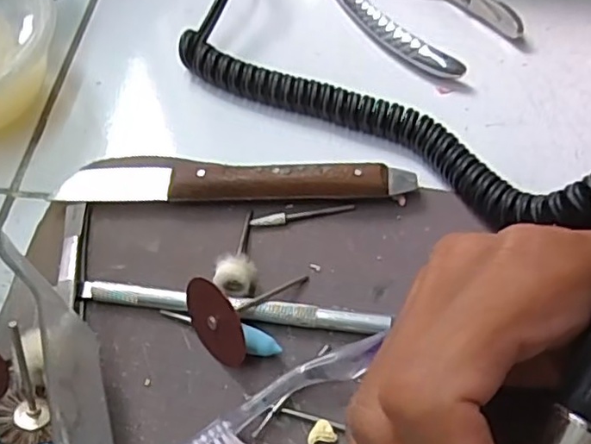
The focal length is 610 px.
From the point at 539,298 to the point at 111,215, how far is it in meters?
0.184

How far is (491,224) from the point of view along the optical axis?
0.814ft

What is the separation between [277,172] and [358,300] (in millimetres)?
63

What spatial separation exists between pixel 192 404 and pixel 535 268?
13.1 cm

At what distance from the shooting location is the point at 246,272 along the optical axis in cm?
23.2

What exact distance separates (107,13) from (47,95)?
6.2 centimetres

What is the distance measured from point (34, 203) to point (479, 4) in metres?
0.238

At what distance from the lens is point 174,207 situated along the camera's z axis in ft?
0.853

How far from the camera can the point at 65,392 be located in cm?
19.8

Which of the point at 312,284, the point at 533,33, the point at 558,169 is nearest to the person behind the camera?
the point at 312,284

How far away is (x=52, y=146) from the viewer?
29.3cm

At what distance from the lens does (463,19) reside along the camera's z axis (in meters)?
0.331

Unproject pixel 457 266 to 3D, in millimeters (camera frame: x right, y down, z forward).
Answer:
(42, 12, 158)

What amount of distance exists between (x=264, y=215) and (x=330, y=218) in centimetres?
2.8

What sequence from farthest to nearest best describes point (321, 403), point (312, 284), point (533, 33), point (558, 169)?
point (533, 33) > point (558, 169) > point (312, 284) > point (321, 403)

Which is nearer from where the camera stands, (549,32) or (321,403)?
(321,403)

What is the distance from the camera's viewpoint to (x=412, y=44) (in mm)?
308

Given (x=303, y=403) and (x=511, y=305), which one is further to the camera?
(x=303, y=403)

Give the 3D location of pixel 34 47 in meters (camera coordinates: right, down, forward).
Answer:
(-0.113, -0.073, 0.269)

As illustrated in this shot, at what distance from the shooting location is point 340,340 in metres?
0.226

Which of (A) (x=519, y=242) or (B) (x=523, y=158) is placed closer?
(A) (x=519, y=242)

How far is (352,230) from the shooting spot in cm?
25.5

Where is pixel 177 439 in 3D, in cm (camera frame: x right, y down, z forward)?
(-4.2, 7.7, 20.6)
